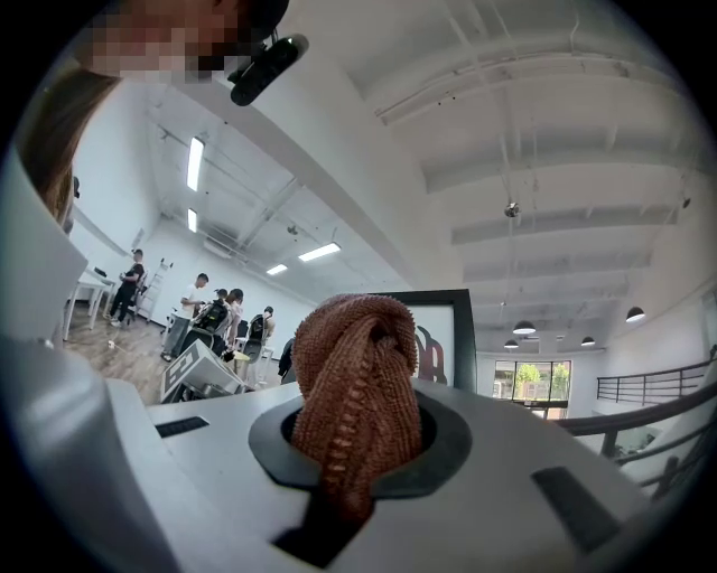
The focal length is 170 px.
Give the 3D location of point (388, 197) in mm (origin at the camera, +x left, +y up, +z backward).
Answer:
(-238, 866, -1484)

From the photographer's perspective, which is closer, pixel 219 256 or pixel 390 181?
pixel 390 181

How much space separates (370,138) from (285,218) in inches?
115.82

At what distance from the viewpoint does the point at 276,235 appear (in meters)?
4.43

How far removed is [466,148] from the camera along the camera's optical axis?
162.2cm

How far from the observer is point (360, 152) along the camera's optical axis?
3.910ft

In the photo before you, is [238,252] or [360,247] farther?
[238,252]

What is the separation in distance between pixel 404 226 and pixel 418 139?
1297 millimetres

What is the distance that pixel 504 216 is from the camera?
7.783 feet

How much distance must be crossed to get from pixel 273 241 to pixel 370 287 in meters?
3.58

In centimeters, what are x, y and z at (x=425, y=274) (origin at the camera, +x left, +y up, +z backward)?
(-82.7, 18.7, -217.8)

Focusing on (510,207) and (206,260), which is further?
(206,260)

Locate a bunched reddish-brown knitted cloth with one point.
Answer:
[360, 381]

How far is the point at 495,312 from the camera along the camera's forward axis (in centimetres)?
520.3

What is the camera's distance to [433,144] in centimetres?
173.4

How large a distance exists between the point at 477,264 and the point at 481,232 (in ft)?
3.48

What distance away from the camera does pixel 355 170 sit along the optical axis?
1144mm

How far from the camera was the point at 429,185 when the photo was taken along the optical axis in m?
2.32
